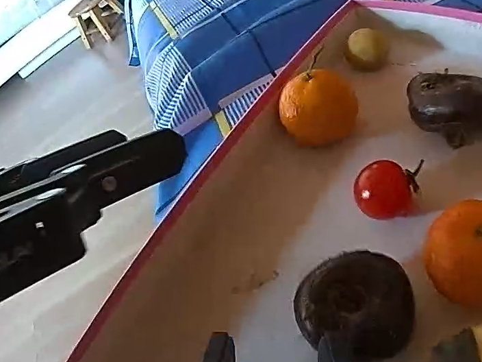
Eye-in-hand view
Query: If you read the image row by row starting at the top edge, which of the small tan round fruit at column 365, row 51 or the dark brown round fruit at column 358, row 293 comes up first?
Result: the small tan round fruit
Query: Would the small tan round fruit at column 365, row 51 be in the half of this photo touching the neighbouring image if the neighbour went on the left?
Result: no
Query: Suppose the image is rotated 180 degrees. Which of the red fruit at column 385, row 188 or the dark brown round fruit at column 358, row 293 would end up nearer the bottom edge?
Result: the red fruit
